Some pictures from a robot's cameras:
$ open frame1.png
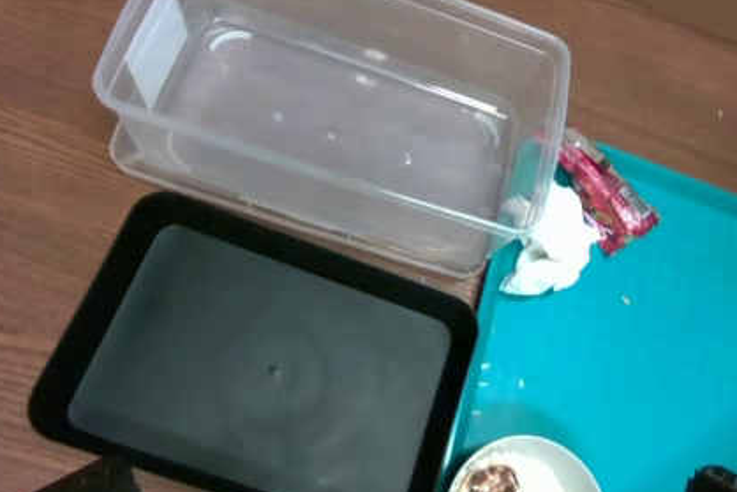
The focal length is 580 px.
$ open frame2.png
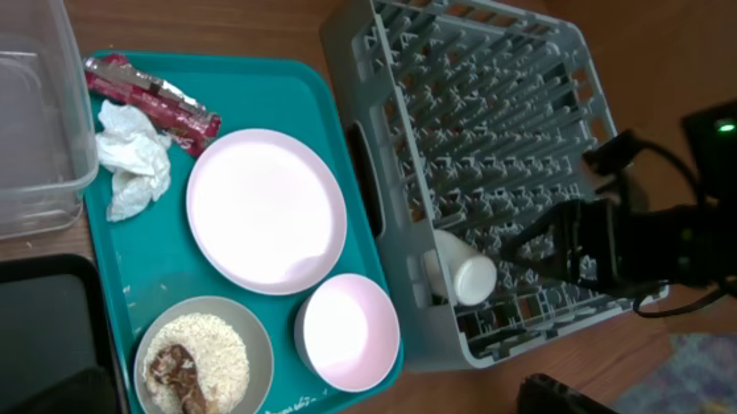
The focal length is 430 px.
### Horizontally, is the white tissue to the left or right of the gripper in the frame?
left

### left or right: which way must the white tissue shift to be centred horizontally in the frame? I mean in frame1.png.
left

